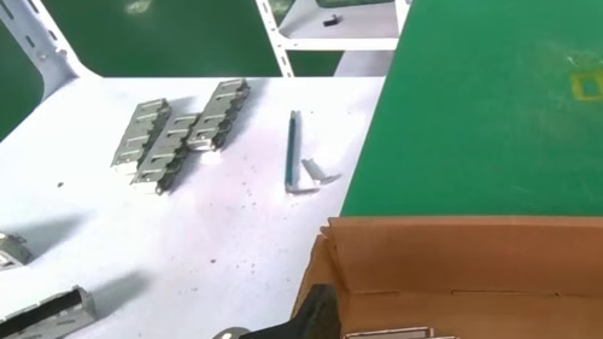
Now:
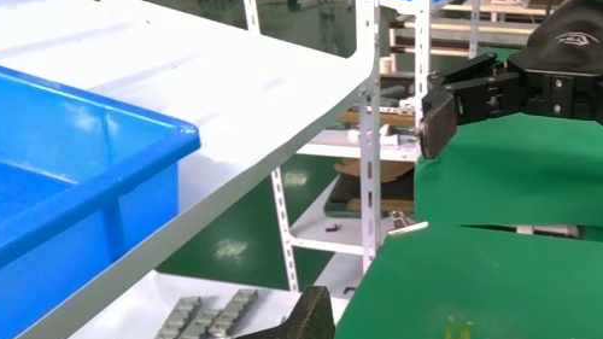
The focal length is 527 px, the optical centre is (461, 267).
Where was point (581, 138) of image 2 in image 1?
out of view
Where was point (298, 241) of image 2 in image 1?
[292, 43]
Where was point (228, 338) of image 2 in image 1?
[219, 150]
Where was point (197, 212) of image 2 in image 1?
out of view
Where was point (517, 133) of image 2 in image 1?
out of view
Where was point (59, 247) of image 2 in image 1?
out of view
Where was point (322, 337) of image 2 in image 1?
on the gripper
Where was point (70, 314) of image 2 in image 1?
out of view
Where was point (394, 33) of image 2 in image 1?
out of view
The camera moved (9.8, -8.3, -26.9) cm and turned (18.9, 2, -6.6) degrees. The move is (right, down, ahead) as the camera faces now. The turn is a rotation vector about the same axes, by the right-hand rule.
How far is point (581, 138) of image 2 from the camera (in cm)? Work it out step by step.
Match in image 1: out of view, so can't triangulate
Estimated depth ≈ 141.1 cm
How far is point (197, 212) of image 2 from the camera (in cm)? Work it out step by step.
Match in image 1: out of view, so can't triangulate
Estimated depth ≈ 38.3 cm
